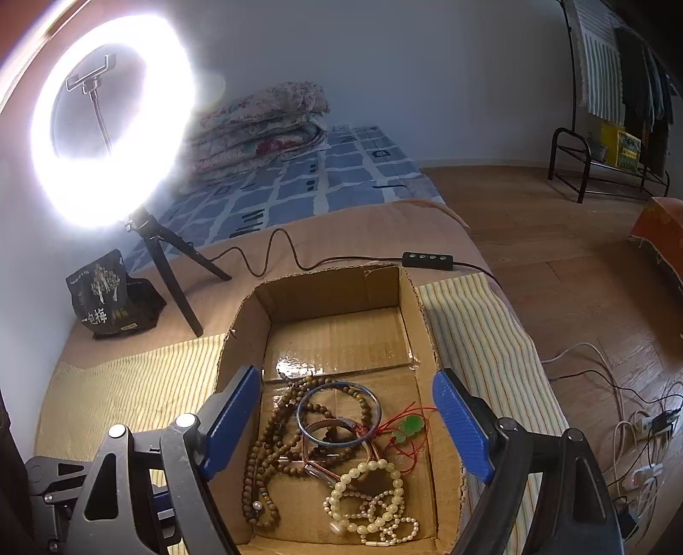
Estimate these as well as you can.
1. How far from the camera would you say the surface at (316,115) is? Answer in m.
roughly 0.826 meters
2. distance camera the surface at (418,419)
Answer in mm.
roughly 199 millimeters
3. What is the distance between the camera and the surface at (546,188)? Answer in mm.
roughly 1093 millimeters
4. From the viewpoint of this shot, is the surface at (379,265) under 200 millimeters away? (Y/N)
N
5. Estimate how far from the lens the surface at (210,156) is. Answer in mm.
roughly 874 millimeters
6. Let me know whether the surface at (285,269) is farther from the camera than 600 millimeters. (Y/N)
N
